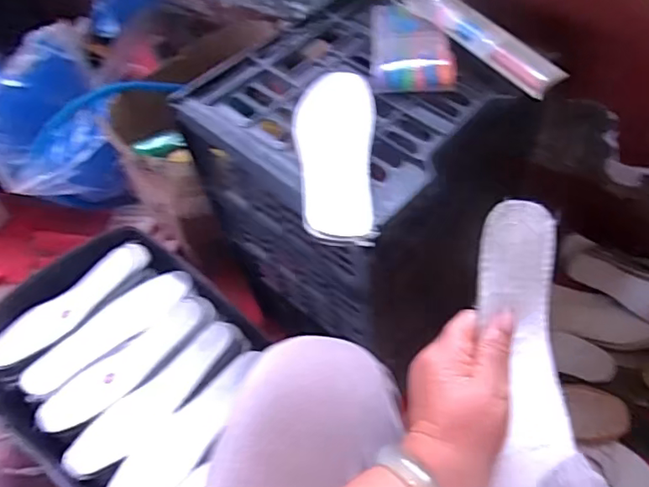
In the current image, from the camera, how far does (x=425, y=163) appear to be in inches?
20.04

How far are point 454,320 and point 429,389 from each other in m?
0.048

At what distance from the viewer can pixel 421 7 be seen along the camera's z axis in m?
0.627

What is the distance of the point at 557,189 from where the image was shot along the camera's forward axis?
0.866 meters

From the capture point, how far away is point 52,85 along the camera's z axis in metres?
0.996

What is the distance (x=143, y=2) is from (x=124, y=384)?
0.876m

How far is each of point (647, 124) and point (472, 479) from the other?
0.624 metres

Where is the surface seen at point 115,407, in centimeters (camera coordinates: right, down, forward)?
(-25.4, 20.4, 74.7)

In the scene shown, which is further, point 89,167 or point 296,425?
point 89,167

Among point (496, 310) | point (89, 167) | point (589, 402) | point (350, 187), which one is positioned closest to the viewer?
point (496, 310)

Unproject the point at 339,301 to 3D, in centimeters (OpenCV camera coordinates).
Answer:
(2.1, 7.1, 67.8)

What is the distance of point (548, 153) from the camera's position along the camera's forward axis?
2.785ft

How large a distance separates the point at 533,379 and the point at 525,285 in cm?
6.2

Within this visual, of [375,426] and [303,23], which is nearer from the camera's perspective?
[375,426]

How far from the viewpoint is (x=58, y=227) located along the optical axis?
46.01 inches

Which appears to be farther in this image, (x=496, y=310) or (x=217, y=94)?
(x=217, y=94)

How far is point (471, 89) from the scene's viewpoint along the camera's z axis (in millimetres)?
569

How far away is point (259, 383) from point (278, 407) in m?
0.029

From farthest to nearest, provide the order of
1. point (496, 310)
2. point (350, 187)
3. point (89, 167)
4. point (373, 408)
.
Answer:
1. point (89, 167)
2. point (350, 187)
3. point (373, 408)
4. point (496, 310)

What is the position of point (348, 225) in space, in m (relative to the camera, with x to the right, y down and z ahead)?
(0.021, -0.015, 0.457)

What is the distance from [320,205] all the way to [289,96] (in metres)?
0.179

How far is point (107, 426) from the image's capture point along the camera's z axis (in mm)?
737

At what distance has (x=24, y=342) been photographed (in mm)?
837
